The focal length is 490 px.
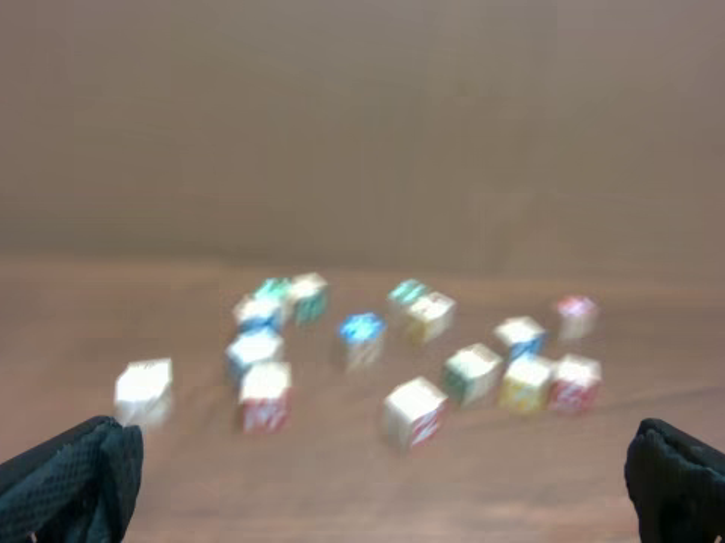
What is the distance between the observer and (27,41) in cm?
52.3

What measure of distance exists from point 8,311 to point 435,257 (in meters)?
0.49

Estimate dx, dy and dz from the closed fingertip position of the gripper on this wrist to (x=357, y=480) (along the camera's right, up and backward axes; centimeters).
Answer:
(-0.3, -10.8, -23.5)

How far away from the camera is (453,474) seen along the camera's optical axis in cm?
34.3

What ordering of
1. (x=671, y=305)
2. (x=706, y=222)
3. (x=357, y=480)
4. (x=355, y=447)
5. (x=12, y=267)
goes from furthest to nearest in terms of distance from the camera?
1. (x=706, y=222)
2. (x=671, y=305)
3. (x=12, y=267)
4. (x=355, y=447)
5. (x=357, y=480)

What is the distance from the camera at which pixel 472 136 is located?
1.978 feet

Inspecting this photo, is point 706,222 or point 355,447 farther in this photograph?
point 706,222

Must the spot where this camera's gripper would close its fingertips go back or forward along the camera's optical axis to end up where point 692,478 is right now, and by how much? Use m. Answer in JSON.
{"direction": "back", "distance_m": 0.021}

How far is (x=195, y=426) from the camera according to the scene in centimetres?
36.1

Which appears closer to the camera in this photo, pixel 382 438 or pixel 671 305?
pixel 382 438

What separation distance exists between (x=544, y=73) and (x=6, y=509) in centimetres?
64.1

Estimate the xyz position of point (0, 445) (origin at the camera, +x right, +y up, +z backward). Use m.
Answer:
(-0.242, -0.117, -0.326)

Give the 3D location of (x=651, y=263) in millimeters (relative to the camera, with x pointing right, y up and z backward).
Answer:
(429, 12, -719)

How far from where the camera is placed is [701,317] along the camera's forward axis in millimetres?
618

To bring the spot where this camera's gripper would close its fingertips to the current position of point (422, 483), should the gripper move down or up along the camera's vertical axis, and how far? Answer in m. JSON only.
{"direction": "down", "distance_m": 0.111}

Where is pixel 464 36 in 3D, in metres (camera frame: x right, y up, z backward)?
(0.116, 0.266, -0.553)

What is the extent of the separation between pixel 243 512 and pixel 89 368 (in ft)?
0.66

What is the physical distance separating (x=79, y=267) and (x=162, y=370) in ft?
0.95

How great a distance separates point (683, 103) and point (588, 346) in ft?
1.17

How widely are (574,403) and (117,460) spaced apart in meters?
0.41

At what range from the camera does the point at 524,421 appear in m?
0.40

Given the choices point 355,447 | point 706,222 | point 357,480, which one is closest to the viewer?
point 357,480

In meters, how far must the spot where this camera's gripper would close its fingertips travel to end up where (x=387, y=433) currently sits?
0.29

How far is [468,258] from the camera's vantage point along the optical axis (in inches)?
26.54

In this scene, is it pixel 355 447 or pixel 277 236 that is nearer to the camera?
pixel 355 447

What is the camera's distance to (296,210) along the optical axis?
0.62 metres

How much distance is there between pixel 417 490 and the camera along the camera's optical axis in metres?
0.33
